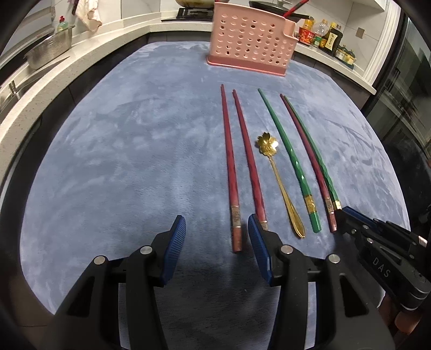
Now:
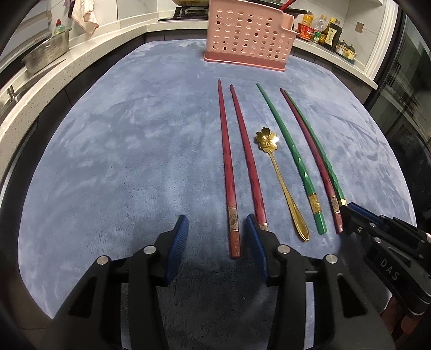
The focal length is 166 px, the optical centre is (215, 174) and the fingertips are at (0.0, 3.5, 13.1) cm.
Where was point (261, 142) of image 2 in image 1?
[262, 146]
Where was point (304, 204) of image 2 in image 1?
[301, 204]
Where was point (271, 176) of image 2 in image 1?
[271, 178]
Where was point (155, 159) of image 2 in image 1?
[163, 160]
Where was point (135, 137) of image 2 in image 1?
[142, 138]
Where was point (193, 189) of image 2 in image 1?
[199, 189]
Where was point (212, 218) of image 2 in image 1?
[217, 215]
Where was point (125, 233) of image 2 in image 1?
[133, 229]
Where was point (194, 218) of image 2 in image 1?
[200, 216]
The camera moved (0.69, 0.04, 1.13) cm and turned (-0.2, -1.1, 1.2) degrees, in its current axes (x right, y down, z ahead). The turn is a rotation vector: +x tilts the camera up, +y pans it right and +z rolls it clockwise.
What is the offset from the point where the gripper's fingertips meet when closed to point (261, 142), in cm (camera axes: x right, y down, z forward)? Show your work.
In image 1: (262, 146)
Lens distortion: small
Corrected for the turn = (262, 146) rotated by (0.2, 1.1, -1.2) degrees = (265, 144)
Shift in x = 265 - 261 = 4 px, too small to triangulate
Depth by eye ≈ 16.3 cm
Right of the camera ≈ 4.7 cm
Down from the camera ≈ -3.3 cm
From the fingertips = (right, down, depth) - fingertips = (4.7, -3.3, 16.3) - (0.0, 3.5, 13.1) = (4.7, -6.8, 3.2) cm
Between the fingers? no
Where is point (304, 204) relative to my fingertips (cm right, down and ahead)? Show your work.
In image 1: (301, 204)
Lens distortion: too large to triangulate
Depth by eye ≈ 13.8 cm
Right of the camera ≈ 8.3 cm
Down from the camera ≈ 2.8 cm
From the fingertips = (right, down, depth) - fingertips = (8.3, 2.8, 13.8) - (0.0, 3.5, 13.1) = (8.3, -0.7, 0.7) cm
Between the fingers? no
